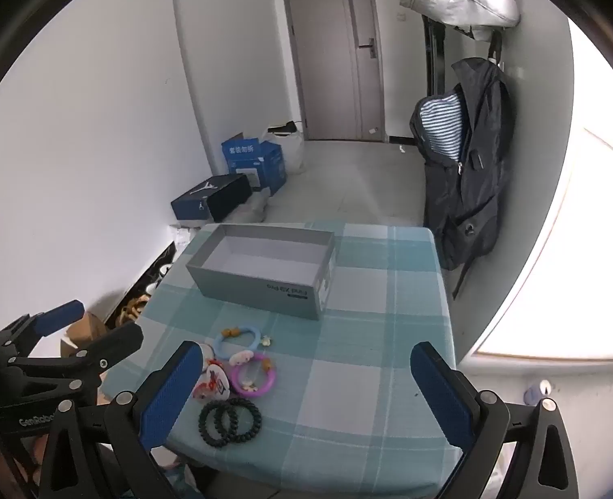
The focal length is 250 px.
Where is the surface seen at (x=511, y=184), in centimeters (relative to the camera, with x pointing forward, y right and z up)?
(35.2, 39.4, 13.7)

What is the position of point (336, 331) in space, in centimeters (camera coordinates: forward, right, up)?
(27.9, 3.5, -9.4)

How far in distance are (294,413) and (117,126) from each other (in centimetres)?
116.7

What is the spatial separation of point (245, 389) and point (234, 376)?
0.80 inches

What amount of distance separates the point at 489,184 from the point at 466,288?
1.138 ft

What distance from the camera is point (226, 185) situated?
112.7 cm

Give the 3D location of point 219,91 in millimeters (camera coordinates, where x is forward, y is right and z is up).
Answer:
(1290, -549, 1010)

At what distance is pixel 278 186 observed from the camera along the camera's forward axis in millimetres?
1573

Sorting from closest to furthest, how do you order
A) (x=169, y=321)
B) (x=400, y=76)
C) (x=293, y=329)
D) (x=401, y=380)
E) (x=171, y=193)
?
(x=401, y=380) → (x=293, y=329) → (x=169, y=321) → (x=171, y=193) → (x=400, y=76)

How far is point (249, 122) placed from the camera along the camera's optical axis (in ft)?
5.401

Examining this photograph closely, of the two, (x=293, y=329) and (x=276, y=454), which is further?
(x=293, y=329)

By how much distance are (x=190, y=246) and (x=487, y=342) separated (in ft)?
2.258

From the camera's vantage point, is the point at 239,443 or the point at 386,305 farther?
the point at 386,305

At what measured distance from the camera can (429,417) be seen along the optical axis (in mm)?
179

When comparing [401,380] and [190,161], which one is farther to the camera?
[190,161]

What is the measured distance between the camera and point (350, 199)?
1.388 m

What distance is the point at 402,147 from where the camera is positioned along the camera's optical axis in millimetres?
2073

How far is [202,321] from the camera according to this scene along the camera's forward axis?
1.022 ft

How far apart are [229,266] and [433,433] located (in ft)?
1.178

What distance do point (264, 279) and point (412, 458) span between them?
242mm

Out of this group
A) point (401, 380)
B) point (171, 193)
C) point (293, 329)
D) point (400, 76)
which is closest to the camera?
point (401, 380)

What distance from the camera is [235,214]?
1151 mm

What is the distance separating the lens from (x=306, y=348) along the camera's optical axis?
0.266m
